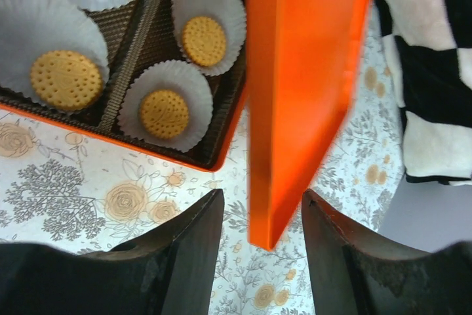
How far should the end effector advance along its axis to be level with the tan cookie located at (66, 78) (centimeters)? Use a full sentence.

Along where the gripper points, the separation between its tips and the tan cookie located at (66, 78) is 11.2 cm.

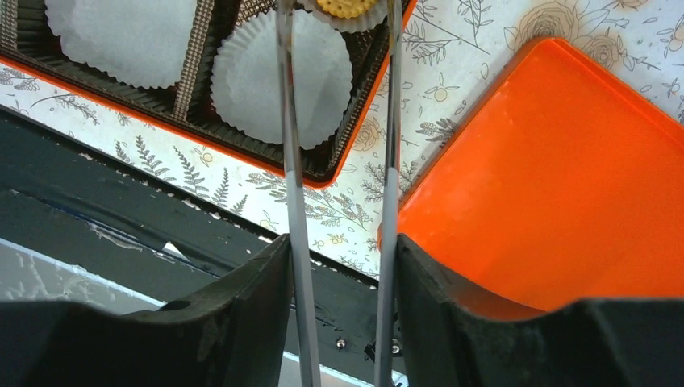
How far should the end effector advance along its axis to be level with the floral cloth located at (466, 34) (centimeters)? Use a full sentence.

Along where the gripper points, the separation between its tips and the floral cloth located at (466, 34) is 15.6 cm.

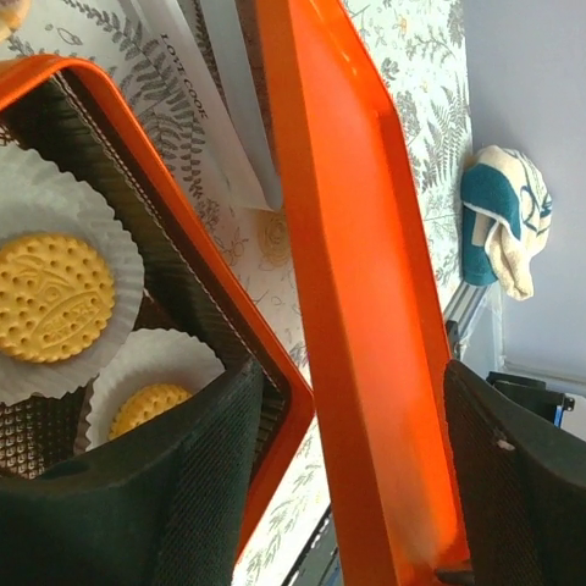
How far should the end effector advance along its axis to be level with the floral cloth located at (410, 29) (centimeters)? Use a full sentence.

Along where the gripper points, the separation between its tips and the floral cloth located at (410, 29) is 38.9 cm.

